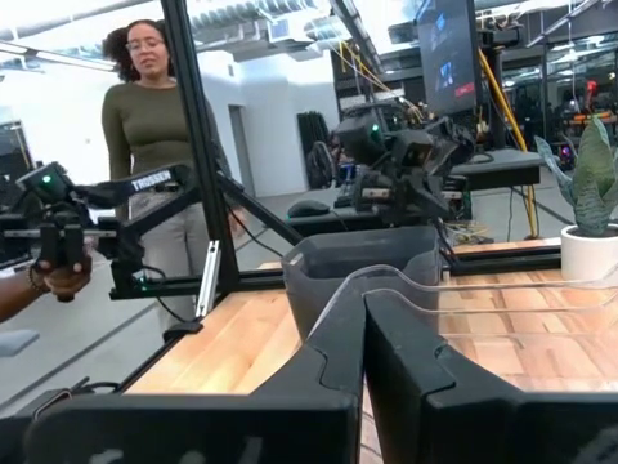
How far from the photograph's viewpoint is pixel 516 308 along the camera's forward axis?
0.566 m

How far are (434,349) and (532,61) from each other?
17.041ft

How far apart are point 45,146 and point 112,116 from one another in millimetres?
3432

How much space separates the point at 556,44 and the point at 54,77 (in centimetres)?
507.6

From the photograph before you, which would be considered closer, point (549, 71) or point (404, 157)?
point (404, 157)

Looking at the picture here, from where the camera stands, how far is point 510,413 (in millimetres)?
38

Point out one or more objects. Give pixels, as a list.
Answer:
- person (156, 143)

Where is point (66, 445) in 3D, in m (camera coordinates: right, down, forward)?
(-0.021, 0.019, 0.037)

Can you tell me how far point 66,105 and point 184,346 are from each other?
14.501 ft

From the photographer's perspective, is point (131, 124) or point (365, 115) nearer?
point (365, 115)

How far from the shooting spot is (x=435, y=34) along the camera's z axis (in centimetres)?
123.2

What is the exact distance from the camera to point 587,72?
4.246 meters

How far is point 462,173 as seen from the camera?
102.9cm

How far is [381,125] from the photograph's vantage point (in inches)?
24.08

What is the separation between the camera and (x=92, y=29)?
417.9 centimetres

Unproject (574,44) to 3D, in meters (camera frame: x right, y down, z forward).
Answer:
(2.783, -1.959, 4.229)

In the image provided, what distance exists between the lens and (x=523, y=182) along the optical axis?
102.8 cm

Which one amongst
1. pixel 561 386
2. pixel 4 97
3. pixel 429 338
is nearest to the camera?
pixel 429 338
